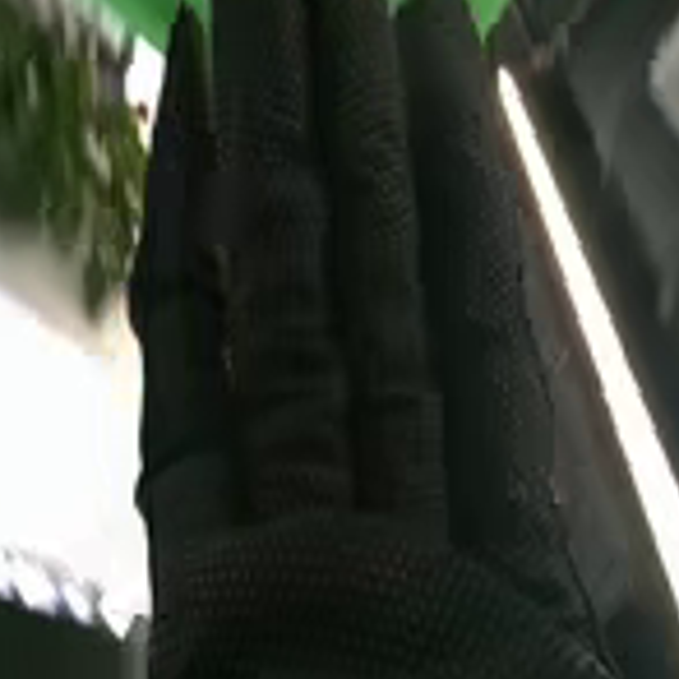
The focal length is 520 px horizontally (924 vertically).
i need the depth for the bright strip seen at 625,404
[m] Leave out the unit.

1.56

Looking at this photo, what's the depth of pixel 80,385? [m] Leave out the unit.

1.89

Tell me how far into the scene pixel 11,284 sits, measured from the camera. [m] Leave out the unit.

1.74

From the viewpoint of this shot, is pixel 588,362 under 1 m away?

No.

